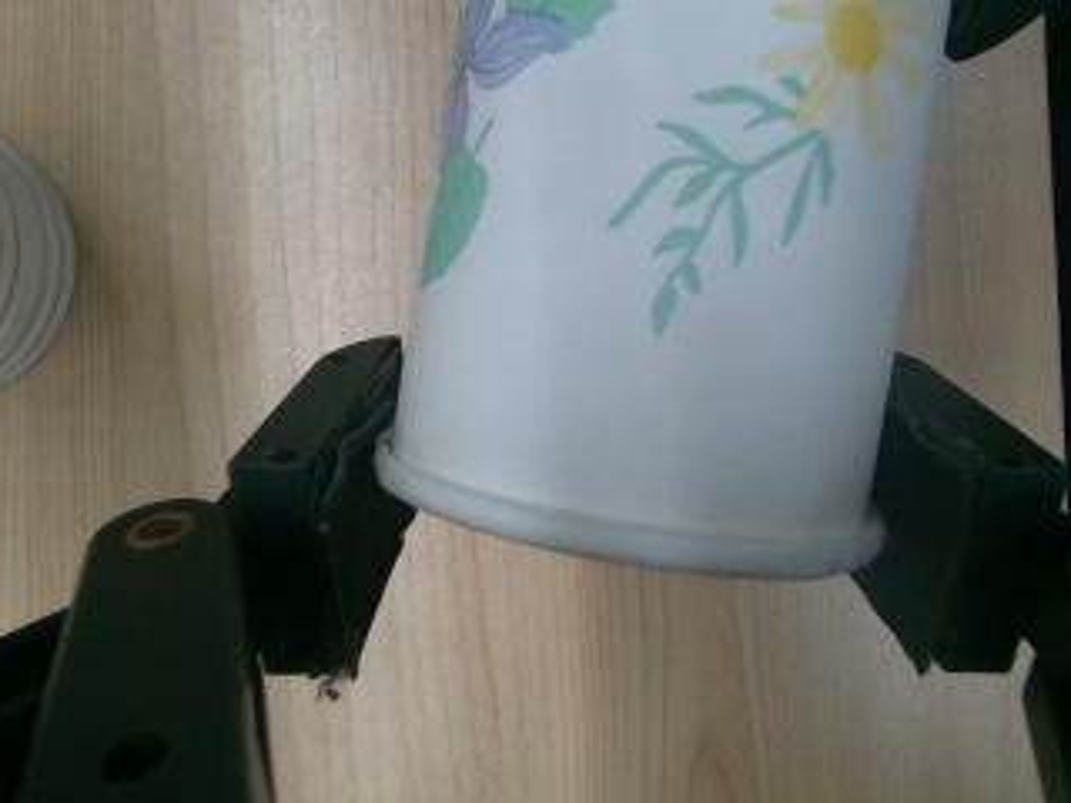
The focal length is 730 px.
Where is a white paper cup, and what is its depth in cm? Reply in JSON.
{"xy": [654, 329], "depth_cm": 6.0}
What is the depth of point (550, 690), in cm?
19.0
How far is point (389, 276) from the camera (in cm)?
18.9
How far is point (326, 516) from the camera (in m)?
0.073
